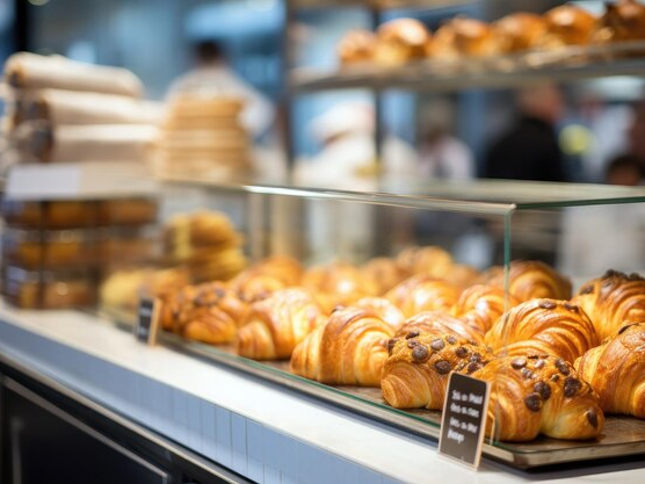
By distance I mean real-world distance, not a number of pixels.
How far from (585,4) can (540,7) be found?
3.89ft

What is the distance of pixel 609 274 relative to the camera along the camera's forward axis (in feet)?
6.27

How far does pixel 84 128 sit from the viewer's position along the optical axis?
323cm

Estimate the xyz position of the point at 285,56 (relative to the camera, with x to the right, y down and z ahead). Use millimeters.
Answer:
(-143, -724, 3876)

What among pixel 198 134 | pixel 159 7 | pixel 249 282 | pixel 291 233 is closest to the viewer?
pixel 249 282

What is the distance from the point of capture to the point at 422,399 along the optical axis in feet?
5.40

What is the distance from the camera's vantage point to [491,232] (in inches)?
172

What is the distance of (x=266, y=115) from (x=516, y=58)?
3435mm

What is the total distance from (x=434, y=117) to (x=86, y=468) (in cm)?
694

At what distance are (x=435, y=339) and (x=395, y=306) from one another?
1.19ft

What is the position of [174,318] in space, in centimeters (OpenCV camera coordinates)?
(-36, 19, 245)

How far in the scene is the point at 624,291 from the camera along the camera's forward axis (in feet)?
5.98

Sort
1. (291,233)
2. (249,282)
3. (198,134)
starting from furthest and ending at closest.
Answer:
(198,134), (291,233), (249,282)

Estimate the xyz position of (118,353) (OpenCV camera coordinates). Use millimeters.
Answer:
(-501, 274, 2444)

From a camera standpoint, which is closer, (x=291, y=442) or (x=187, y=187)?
(x=291, y=442)

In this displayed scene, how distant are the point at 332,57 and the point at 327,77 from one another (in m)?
0.37

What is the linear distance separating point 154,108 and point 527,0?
1884 mm

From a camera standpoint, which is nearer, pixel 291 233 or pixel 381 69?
pixel 291 233

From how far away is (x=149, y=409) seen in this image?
2180mm

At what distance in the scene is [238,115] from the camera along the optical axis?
3.58 metres

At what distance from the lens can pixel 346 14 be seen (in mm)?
4136

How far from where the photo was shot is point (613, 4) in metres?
2.81

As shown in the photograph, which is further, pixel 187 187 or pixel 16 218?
pixel 16 218
